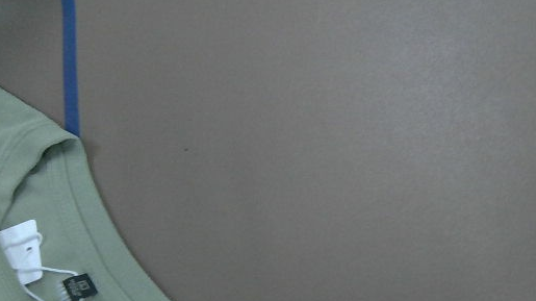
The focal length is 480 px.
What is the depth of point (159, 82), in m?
0.319
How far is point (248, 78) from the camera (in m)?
0.311
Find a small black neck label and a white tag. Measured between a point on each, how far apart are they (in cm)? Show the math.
Small black neck label: at (79, 285), depth ≈ 27.5 cm
White tag: at (23, 254), depth ≈ 28.8 cm
Difference across the image ≈ 4.4 cm
Depth difference = 28.8 - 27.5 = 1.3 cm
Straight-line distance = √(difference across the image² + depth difference²) = √(4.4² + 1.3²) = 4.6 cm
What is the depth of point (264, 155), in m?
0.291
